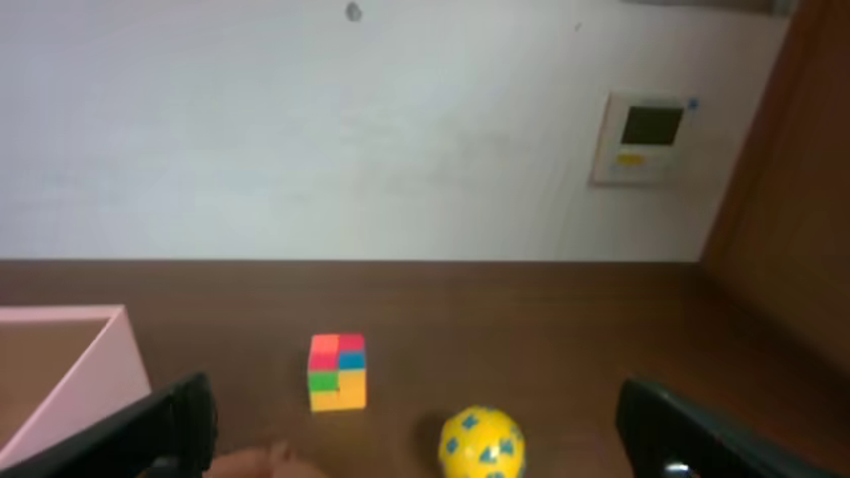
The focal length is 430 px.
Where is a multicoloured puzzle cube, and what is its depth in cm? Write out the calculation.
Pixel: (338, 351)
Edge pixels: (337, 335), (337, 409)
Size in pixels = 409 − 335 = 74 px
Real size ≈ 6.7 cm
Depth = focal length × real size ÷ size in pixels = 430 × 6.7 ÷ 74 = 38.9 cm
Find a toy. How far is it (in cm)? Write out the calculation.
Pixel: (482, 442)
Edge pixels: (440, 442), (523, 442)
Size in pixels = 523 − 440 = 83 px
Real size ≈ 6.1 cm
Depth = focal length × real size ÷ size in pixels = 430 × 6.1 ÷ 83 = 31.6 cm
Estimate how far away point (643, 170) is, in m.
0.63
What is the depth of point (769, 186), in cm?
59.9
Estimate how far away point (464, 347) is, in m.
0.48
